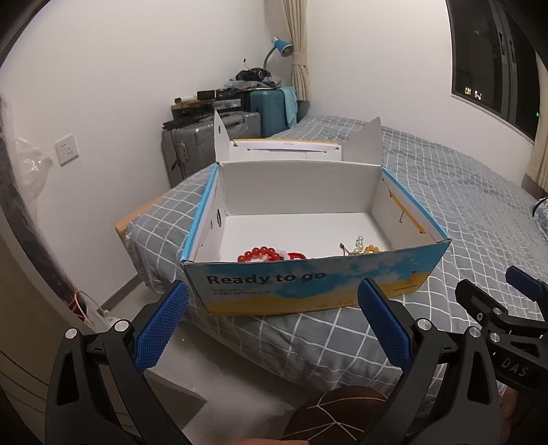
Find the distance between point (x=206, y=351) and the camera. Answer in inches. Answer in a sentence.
The camera sees point (x=206, y=351) at a depth of 27.7 inches.

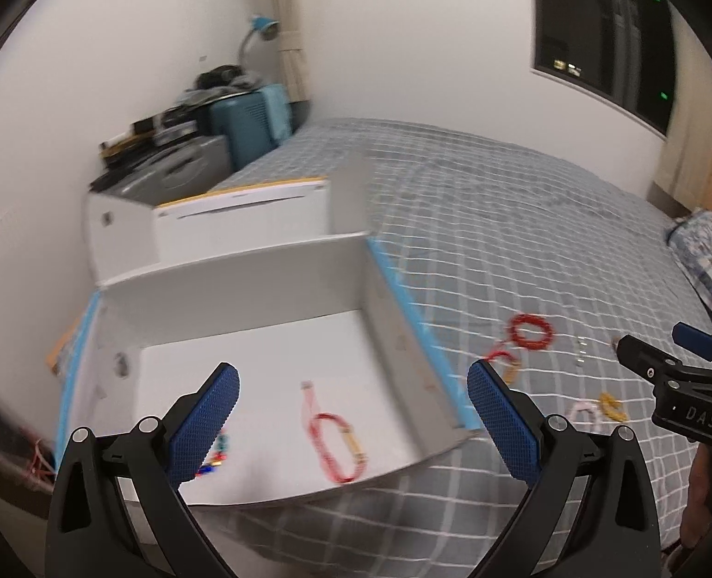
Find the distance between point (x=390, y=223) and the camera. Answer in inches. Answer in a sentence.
The camera sees point (x=390, y=223) at a depth of 22.6 inches.

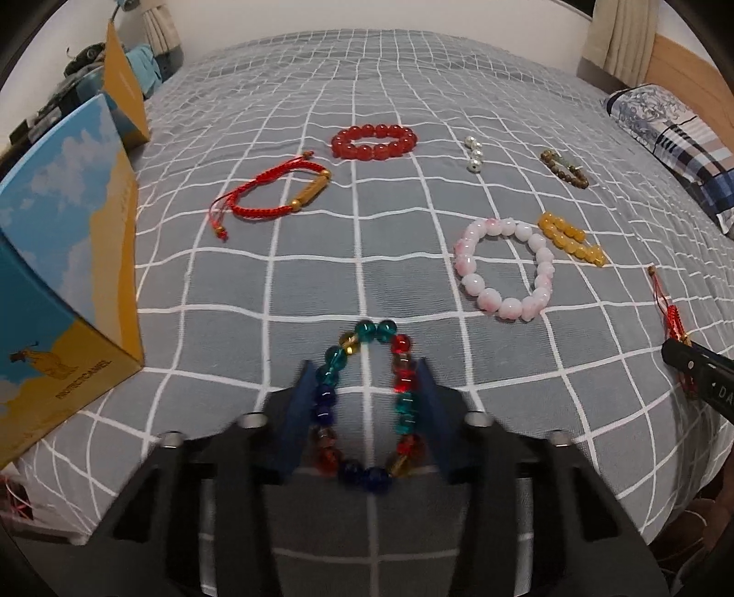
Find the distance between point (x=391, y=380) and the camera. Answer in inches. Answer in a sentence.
The camera sees point (x=391, y=380) at a depth of 4.6 inches.

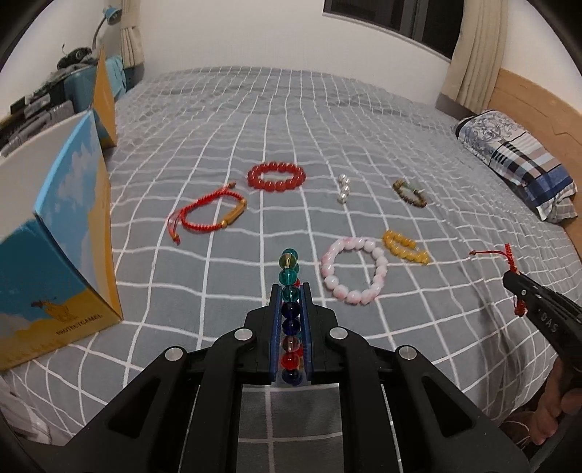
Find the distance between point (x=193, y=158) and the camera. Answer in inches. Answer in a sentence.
The camera sees point (x=193, y=158) at a depth of 11.8 inches.

